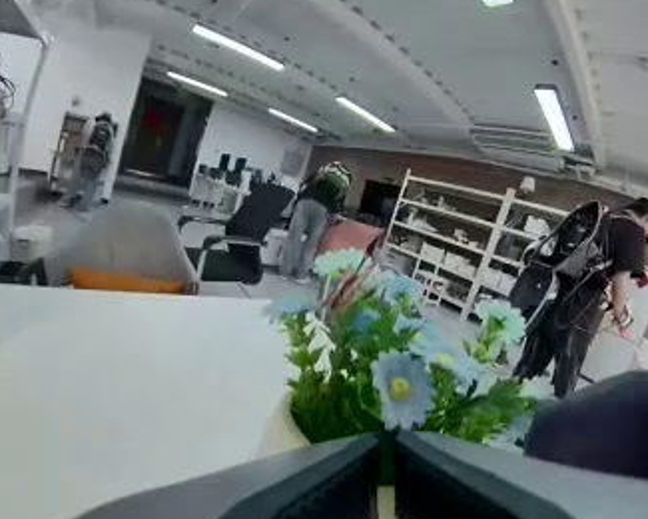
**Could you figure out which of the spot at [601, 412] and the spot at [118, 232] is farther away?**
The spot at [118, 232]

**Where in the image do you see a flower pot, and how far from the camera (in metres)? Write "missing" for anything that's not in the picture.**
[278, 428], 0.17 metres

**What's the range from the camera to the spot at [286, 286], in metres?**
~3.30 metres

